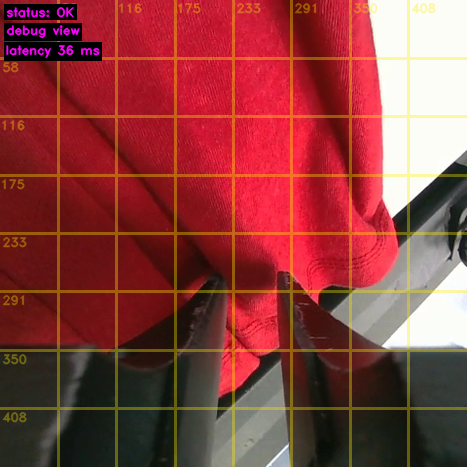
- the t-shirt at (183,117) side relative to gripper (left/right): left
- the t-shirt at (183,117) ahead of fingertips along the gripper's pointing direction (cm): 1.2
